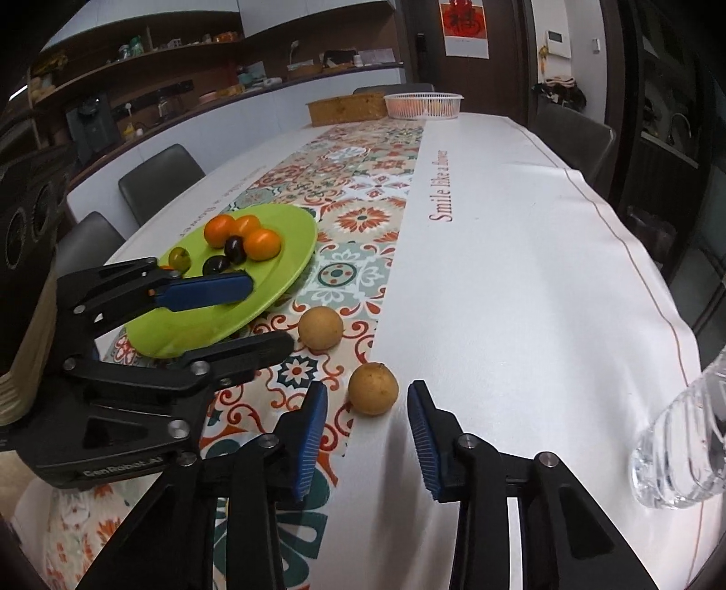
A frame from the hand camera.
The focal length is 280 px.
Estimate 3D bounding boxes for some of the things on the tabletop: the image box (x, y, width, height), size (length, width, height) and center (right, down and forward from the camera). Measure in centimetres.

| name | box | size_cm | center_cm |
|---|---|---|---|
| round brown fruit | [348, 363, 51, 53] | [2.3, 2.3, 2.4] | [0.5, 5.1, 13.7] |

